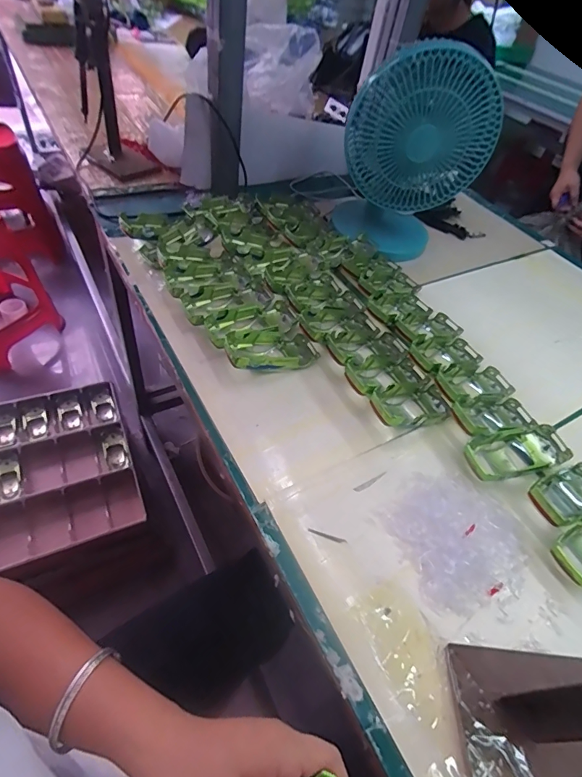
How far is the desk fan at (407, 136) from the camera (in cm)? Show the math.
Edges: (458, 41), (352, 239)
True span ~ 38.4 cm
Span in pixels = sqrt((458 - 352)**2 + (239 - 41)**2) = 225 px
Focal length ~ 410 px
Depth = focal length * true span / span in pixels = 410 * 38.4 / 225 = 70.0 cm
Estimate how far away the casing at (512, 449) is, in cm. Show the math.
Edges: (468, 463), (563, 442)
True span ~ 12.0 cm
Span in pixels = sqrt((563 - 468)**2 + (463 - 442)**2) = 97 px
Depth = focal length * true span / span in pixels = 410 * 12.0 / 97 = 50.7 cm
